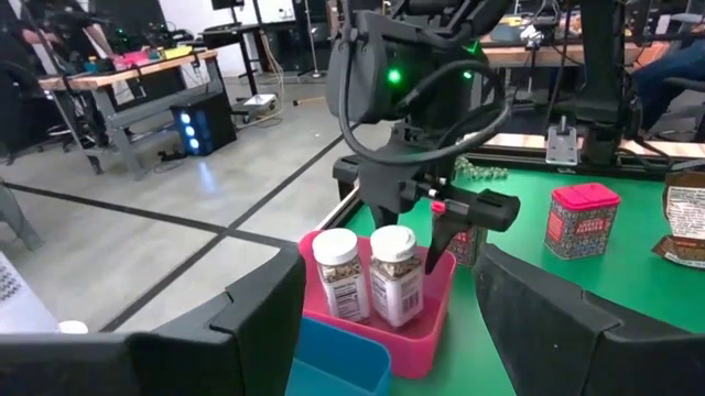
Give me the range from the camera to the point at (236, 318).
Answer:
Close to 0.2 feet.
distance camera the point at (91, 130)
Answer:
That's 10.9 feet.
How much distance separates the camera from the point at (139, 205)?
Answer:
It's 9.1 feet away.
